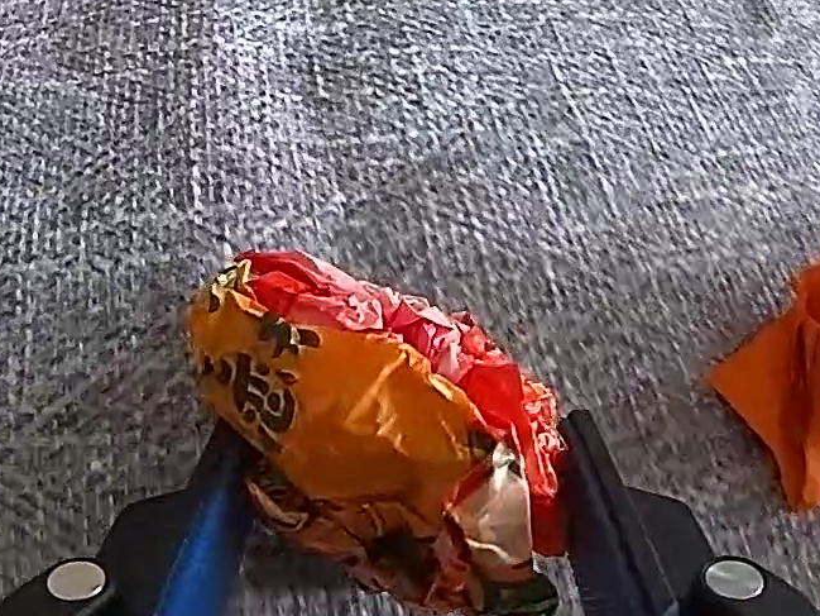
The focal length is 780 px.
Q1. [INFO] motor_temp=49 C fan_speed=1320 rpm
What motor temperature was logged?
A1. The logged motor temperature was 49 C.

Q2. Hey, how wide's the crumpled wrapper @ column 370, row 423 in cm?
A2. 3.9 cm

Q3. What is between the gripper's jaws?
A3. A crumpled wrapper

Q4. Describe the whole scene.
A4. A gripper with dark jaws, one showing blue, is around a crumpled orange and red wrapper with dark printed characters. Beneath is a grey woven-looking surface. Part of a plain orange item shows at the right edge.

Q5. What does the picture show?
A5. A close view of a gripper holding a crumpled, colourful wrapper over a grey textured surface, with an orange item partly visible at the right.

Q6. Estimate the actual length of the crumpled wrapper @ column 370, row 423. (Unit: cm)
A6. 5.6 cm

